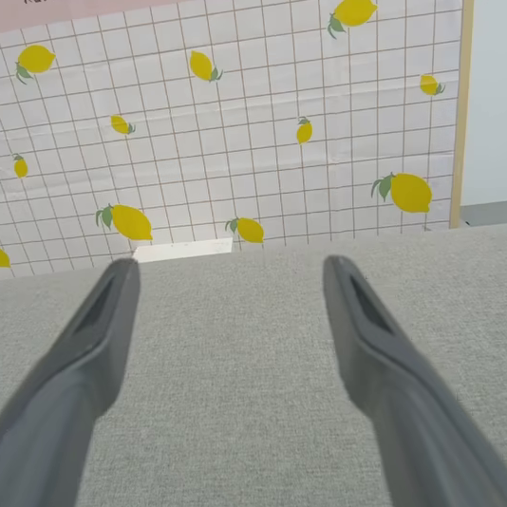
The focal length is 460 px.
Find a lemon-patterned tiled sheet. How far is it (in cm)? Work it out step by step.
Position in the image: (236, 115)
Endpoints: (139, 8), (170, 242)
Size in pixels = √((170 − 139)² + (242 − 8)²) = 236 px
Actual size ≈ 46.4 cm
Depth = focal length × actual size / size in pixels = 460 × 46.4 / 236 = 90.4 cm
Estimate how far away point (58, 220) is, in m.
1.028
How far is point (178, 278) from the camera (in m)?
0.444
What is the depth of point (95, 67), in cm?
87.5
